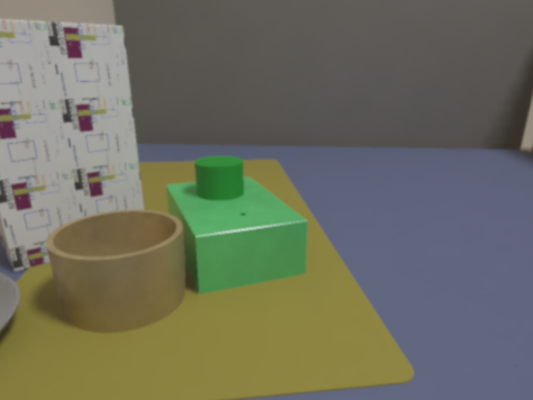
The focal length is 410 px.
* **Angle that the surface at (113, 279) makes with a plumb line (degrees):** 1
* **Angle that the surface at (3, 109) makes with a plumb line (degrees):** 0
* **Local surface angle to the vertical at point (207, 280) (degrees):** 0
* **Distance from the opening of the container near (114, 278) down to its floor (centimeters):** 4.8
